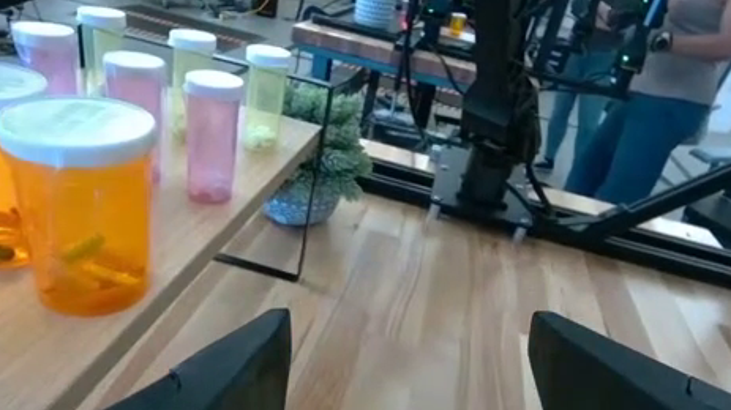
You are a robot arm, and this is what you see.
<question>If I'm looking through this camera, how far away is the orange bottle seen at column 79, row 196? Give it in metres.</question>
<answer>0.156m.</answer>
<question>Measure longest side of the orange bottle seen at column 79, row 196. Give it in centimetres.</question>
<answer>7.4cm.</answer>
